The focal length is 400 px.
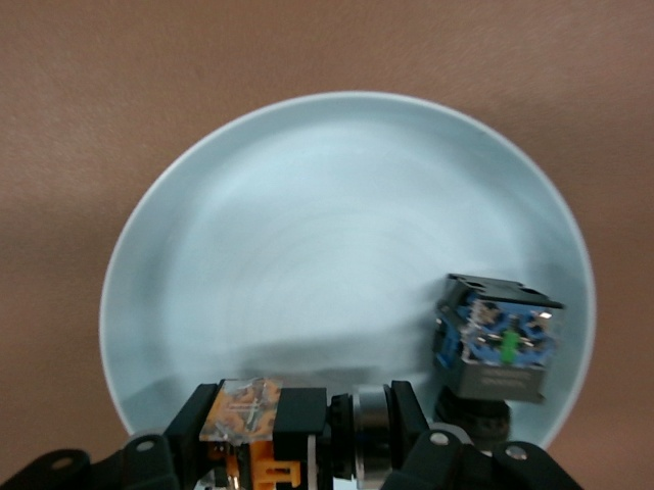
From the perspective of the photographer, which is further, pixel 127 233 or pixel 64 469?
pixel 127 233

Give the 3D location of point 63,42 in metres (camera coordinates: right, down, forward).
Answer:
(-0.092, -0.072, 0.136)

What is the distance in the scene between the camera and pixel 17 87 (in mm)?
139

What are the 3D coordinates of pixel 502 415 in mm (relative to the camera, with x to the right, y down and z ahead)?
(65, 63, 148)

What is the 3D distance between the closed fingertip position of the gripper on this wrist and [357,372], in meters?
0.024

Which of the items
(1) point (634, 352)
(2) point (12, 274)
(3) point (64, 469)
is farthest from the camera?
(1) point (634, 352)

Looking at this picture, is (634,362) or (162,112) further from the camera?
(634,362)

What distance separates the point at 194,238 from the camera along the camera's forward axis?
150mm

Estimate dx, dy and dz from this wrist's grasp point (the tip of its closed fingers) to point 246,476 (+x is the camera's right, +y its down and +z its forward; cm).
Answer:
(-1.6, 1.0, -4.0)

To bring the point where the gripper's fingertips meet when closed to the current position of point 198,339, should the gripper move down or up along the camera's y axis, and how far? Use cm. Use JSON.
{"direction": "up", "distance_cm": 2.5}

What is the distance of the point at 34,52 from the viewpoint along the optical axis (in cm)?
13.6

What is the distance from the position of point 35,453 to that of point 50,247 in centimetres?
9.7

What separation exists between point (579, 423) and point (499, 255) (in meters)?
0.097

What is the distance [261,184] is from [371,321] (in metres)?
0.071

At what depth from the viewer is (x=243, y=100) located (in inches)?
5.65

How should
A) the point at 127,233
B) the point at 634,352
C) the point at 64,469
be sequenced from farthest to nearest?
the point at 634,352 > the point at 127,233 > the point at 64,469

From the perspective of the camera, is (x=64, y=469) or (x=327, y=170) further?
(x=327, y=170)

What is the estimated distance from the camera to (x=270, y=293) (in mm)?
159

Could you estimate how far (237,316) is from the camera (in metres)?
0.160

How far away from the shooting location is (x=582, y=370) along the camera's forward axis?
0.506 ft

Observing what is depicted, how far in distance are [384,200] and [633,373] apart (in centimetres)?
14.3

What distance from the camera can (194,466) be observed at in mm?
128

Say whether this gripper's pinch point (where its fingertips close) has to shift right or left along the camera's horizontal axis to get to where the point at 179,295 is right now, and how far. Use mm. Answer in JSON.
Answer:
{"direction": "left", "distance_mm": 49}

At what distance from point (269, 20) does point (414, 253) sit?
3.95 inches

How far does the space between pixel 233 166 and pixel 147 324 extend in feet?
0.230

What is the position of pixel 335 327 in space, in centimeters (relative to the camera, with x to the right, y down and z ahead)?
(0.2, 3.2, 16.3)

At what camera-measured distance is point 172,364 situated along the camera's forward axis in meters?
0.161
